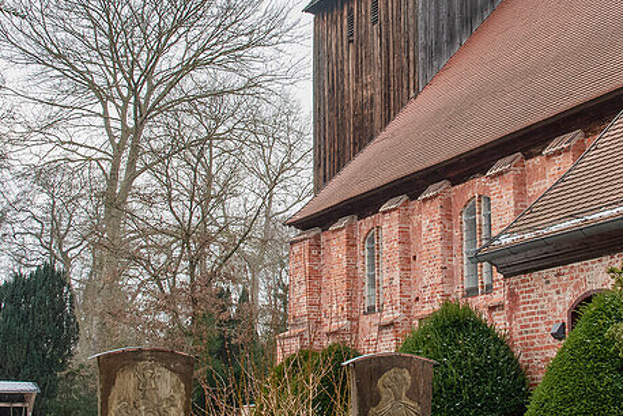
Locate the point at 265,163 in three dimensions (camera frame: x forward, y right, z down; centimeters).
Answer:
(2781, -116, -116)

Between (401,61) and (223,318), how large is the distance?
7.84 metres

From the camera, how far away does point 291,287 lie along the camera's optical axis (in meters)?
21.7

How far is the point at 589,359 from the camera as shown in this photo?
9.58 metres

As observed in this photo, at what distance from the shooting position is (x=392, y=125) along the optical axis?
20.3 metres

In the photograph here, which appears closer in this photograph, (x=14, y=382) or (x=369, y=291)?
(x=369, y=291)

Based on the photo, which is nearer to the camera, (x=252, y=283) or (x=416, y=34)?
(x=416, y=34)

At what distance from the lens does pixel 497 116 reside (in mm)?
15635

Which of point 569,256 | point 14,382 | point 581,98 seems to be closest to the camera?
point 569,256

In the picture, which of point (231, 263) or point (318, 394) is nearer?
point (318, 394)

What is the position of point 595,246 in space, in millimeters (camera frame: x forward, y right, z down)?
(10507, 2824, 385)

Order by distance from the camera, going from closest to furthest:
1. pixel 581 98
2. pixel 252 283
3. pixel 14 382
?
pixel 581 98 < pixel 14 382 < pixel 252 283

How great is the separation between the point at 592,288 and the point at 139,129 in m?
15.9

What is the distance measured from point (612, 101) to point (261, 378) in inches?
212

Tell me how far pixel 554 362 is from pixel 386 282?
814cm

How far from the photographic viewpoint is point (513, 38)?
17.8m

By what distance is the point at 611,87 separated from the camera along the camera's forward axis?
1270 cm

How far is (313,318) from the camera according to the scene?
21.1m

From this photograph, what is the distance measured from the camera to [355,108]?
73.4 feet

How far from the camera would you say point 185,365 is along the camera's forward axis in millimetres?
7351

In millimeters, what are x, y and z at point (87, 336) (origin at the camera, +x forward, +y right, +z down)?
(30828, -6254, 3573)

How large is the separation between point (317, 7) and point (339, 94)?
2209mm

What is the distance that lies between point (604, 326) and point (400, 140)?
976 cm
